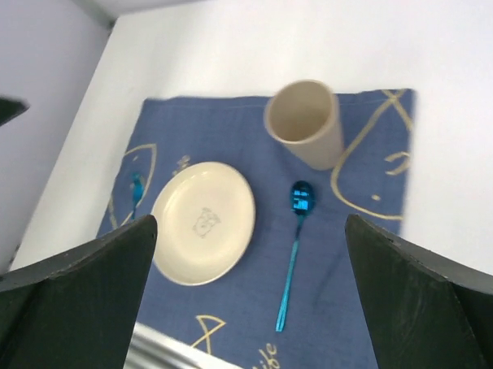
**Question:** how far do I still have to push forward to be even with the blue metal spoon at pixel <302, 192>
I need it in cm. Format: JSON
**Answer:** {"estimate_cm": 19.6}

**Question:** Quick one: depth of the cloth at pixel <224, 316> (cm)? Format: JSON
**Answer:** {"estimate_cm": 46.2}

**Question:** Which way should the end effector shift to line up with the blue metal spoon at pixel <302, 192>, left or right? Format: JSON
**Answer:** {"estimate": "right"}

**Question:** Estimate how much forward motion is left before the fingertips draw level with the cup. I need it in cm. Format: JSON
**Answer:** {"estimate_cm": 26.7}

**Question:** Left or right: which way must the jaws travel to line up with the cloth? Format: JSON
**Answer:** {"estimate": "left"}

